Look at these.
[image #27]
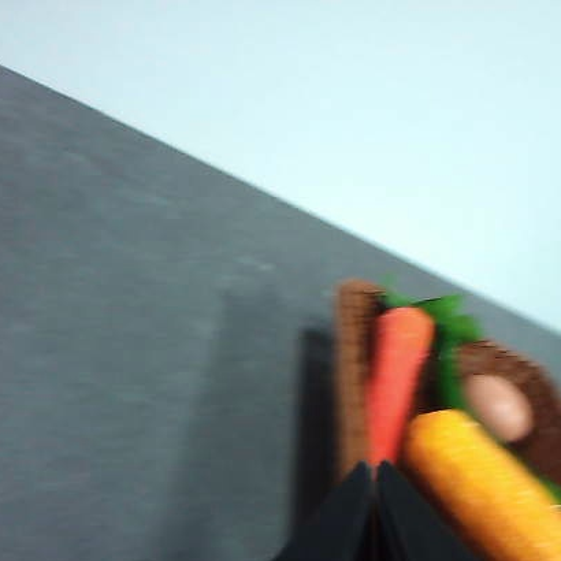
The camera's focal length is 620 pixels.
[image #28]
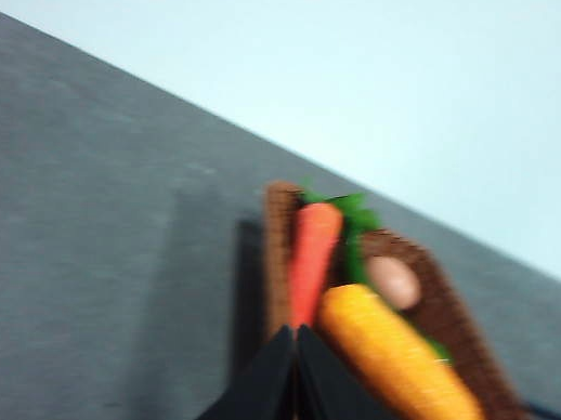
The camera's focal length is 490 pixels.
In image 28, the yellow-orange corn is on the right.
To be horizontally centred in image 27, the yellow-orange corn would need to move left.
